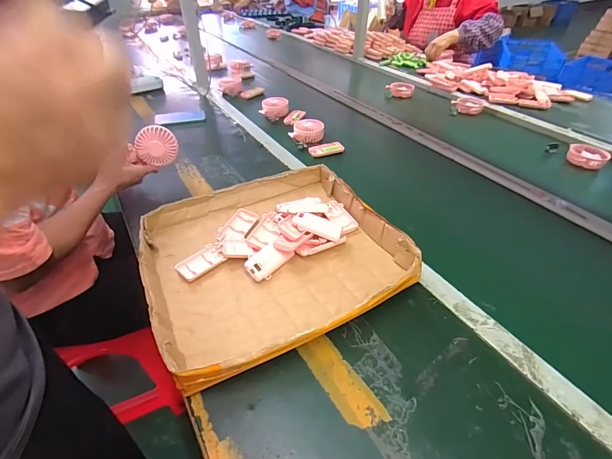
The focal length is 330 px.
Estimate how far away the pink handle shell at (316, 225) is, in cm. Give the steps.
Opposite edges: (292, 217), (341, 235)
True size ≈ 9.7 cm
Size in pixels = √((341 − 292)² + (235 − 217)²) = 52 px
Distance from the camera = focal length × true size ÷ size in pixels = 330 × 9.7 ÷ 52 = 61.6 cm
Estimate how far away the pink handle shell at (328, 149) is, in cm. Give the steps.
Opposite edges: (309, 153), (343, 146)
True size ≈ 9.6 cm
Size in pixels = √((343 − 309)² + (153 − 146)²) = 35 px
Distance from the camera = focal length × true size ÷ size in pixels = 330 × 9.6 ÷ 35 = 90.5 cm
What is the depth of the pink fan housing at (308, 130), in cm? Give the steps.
Opposite edges: (288, 133), (324, 133)
True size ≈ 10.2 cm
Size in pixels = 324 − 288 = 36 px
Distance from the camera = focal length × true size ÷ size in pixels = 330 × 10.2 ÷ 36 = 93.5 cm
